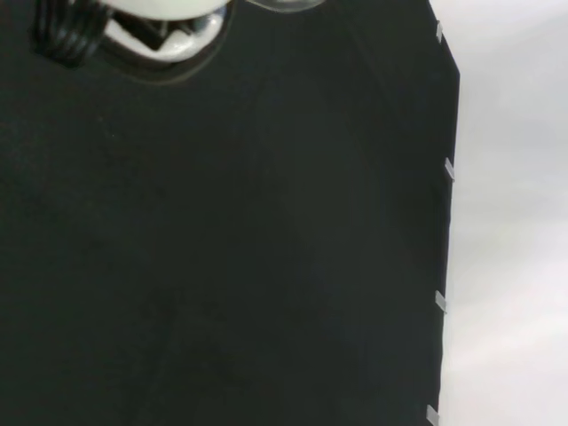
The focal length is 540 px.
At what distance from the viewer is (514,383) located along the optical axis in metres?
0.696

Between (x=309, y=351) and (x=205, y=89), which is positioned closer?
(x=205, y=89)

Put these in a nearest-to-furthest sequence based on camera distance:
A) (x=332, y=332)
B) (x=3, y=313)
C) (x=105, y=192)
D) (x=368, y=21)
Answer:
(x=3, y=313), (x=105, y=192), (x=332, y=332), (x=368, y=21)

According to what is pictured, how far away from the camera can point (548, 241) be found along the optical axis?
764 mm

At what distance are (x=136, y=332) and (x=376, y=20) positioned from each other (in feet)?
1.858

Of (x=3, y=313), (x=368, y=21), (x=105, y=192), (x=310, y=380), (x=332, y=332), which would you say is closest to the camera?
(x=3, y=313)

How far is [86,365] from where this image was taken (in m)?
0.310

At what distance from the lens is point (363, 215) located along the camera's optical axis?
627mm

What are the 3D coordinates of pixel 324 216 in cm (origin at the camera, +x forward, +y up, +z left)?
(55.3, -0.2, -3.9)

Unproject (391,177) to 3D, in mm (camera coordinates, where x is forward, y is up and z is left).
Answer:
(711, 47, -138)

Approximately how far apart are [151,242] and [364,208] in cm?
32.5

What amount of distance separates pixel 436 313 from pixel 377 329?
0.623 ft

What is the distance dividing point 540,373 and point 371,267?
0.873 feet

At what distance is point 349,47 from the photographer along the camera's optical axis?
2.159ft

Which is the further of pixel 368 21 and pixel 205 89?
pixel 368 21

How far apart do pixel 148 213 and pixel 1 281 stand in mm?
106

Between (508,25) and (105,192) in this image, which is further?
(508,25)

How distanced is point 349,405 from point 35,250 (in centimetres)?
35.9

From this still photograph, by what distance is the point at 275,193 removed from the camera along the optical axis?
488mm

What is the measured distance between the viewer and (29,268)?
0.951 feet

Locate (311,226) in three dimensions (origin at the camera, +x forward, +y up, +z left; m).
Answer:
(0.531, -0.013, -0.025)

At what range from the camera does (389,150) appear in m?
0.716

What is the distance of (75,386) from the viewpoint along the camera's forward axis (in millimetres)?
302
